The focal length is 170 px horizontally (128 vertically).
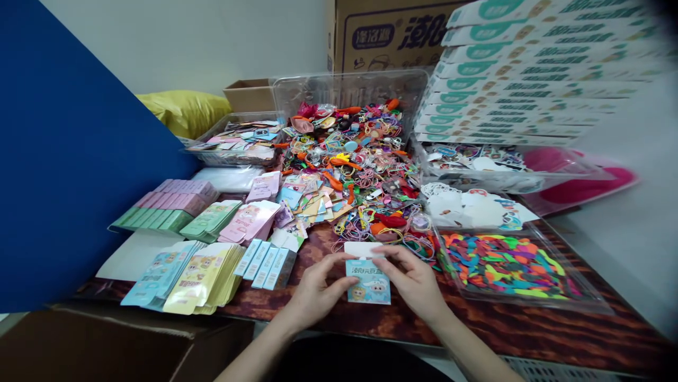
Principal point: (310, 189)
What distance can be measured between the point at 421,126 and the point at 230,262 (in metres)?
0.676

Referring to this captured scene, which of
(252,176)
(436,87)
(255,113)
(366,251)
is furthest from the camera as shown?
(255,113)

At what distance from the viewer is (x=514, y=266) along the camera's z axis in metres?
0.322

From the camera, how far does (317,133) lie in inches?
22.67

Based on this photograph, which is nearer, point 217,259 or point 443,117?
point 217,259

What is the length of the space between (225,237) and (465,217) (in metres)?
0.562

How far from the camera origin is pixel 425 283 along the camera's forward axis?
224 mm

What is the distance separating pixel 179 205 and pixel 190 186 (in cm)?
8.9

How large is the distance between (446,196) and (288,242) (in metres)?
0.429

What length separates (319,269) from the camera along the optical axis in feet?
0.832

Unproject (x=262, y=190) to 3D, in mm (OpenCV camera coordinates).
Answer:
(-144, 5, 499)

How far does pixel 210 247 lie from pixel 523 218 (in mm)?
728

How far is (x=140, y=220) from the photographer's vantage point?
0.421 m

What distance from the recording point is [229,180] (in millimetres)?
595

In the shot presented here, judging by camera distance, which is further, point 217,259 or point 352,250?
point 217,259

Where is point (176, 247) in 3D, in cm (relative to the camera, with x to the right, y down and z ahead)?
(-32.0, 18.4, 39.7)

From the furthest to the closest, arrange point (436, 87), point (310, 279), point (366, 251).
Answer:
point (436, 87), point (366, 251), point (310, 279)

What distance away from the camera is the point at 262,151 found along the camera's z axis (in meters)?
0.611

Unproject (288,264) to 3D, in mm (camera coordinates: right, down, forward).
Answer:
(-48, 212, 355)

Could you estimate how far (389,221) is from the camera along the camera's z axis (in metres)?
0.387

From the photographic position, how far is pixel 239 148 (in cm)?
64.1

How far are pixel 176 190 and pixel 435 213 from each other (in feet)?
2.325

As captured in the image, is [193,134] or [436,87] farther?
[193,134]
